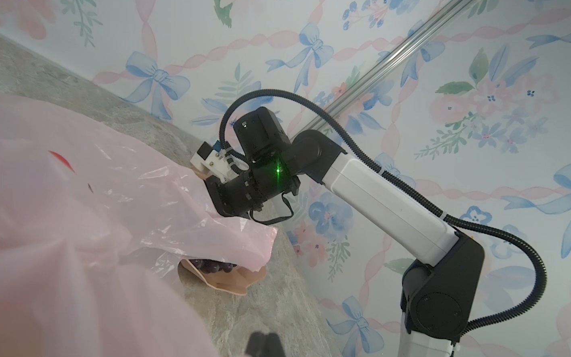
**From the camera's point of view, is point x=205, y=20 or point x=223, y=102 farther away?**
point x=223, y=102

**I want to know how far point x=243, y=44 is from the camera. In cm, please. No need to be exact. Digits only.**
64

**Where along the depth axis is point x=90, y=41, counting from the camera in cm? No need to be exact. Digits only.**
48

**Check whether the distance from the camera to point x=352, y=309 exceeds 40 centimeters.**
Yep.

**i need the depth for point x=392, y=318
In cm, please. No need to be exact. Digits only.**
73

